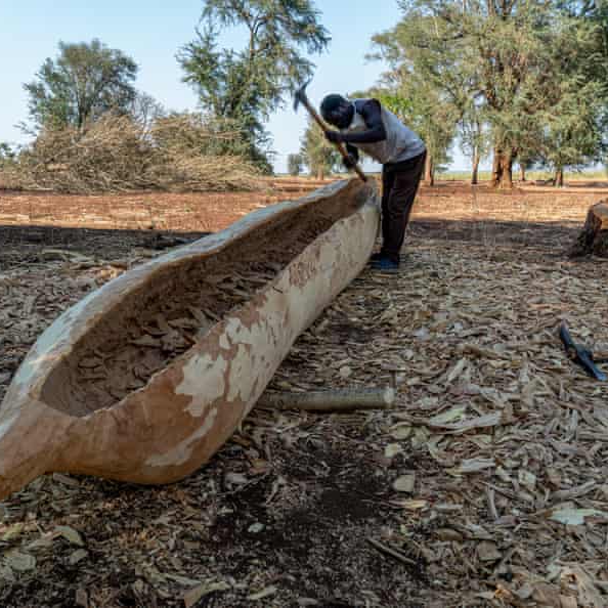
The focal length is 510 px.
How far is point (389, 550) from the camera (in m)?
1.539
